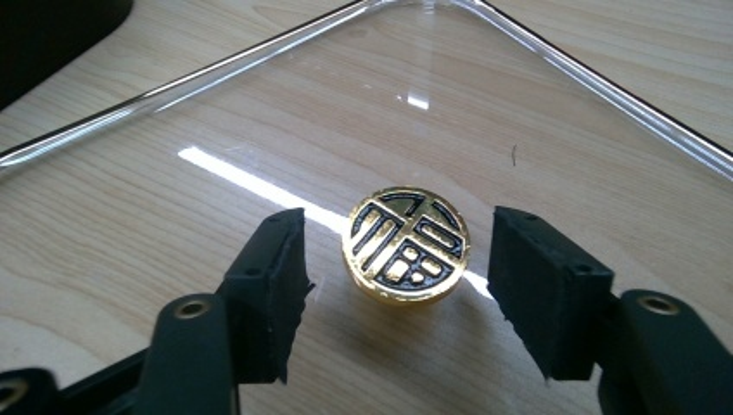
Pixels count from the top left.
Q1. Of point (x=723, y=251) and point (x=272, y=242), which sits deeper in the scene?
A1. Point (x=723, y=251)

Q2. Of point (x=106, y=353) and point (x=605, y=158), which sits deeper in the scene?
A2. Point (x=605, y=158)

Q3. Of point (x=661, y=369) and point (x=197, y=154), which sits deeper in the scene?
A3. Point (x=197, y=154)

Q4. Between point (x=272, y=242) and point (x=723, y=251), how far is it (centimeters)?
A4. Approx. 14.6 cm

Q5. What's the distance from my viewpoint to point (x=114, y=139) (centimeters)?
A5. Approx. 15.3 cm

Q6. Based on this photo, what's the distance between point (x=114, y=139) and point (x=605, y=158) (centimeters)?
A6. Approx. 19.7 cm

Q7. Checking: how far is point (x=661, y=369) from point (x=106, y=353) (centimeters)?
A7. Approx. 13.2 cm

